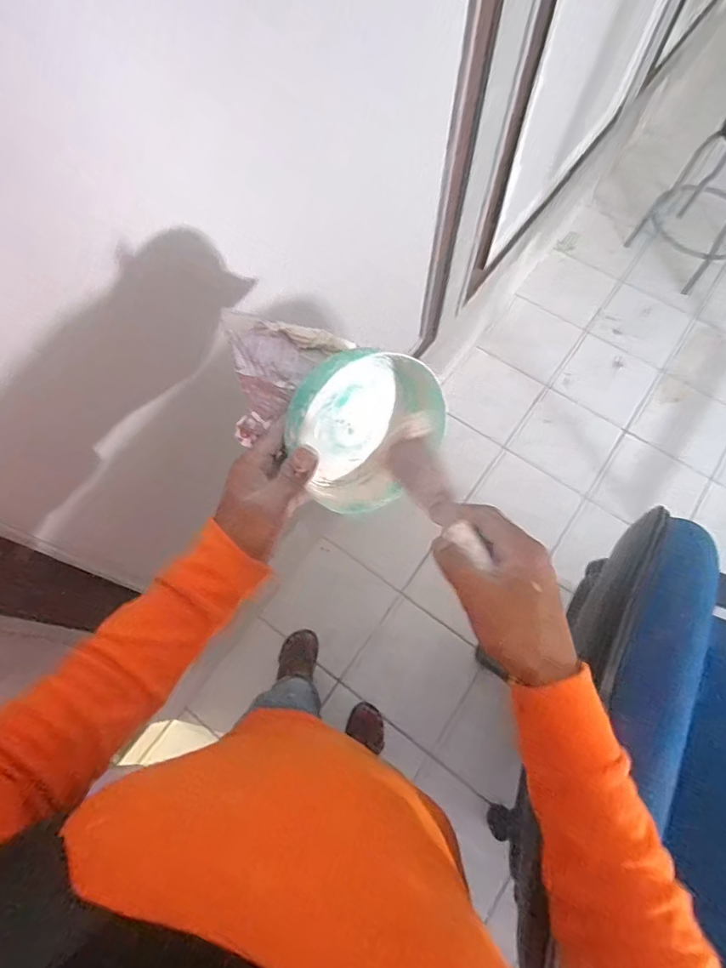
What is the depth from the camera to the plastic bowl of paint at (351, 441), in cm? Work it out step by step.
Edges: (364, 349), (364, 513)
Actual size across the line of sight ≈ 15.4 cm
Apparent size = 513 - 349 = 164 px
Focal length ≈ 490 px
Distance from the camera = focal length * actual size / apparent size = 490 * 15.4 / 164 = 46.0 cm
